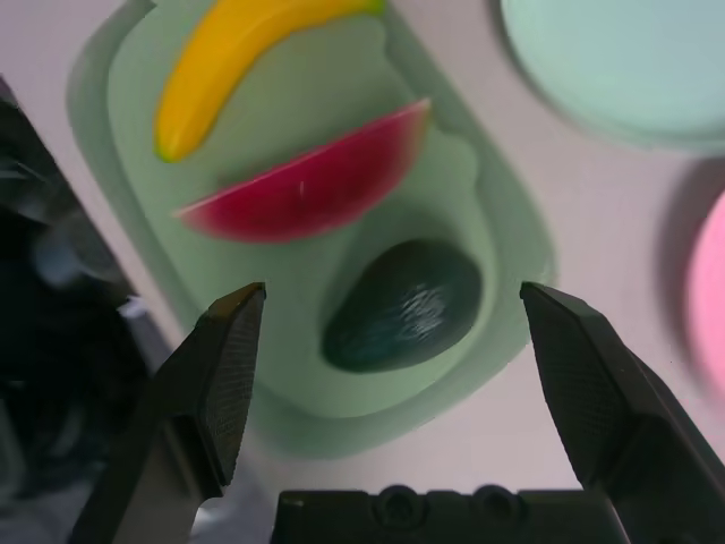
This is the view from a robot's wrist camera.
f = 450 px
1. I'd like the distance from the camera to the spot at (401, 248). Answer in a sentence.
The camera is 232 millimeters from the spot at (401, 248).
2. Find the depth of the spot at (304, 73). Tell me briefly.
271 millimeters.
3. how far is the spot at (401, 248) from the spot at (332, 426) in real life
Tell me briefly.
Somewhere around 117 millimeters.
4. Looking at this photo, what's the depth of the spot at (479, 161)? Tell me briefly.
About 259 millimeters from the camera.
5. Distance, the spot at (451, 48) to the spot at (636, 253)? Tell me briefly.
Somewhere around 159 millimeters.
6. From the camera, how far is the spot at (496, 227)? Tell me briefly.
Around 258 millimeters.
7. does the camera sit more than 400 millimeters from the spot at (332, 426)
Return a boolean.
false
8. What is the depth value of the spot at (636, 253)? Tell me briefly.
Estimated at 248 millimeters.
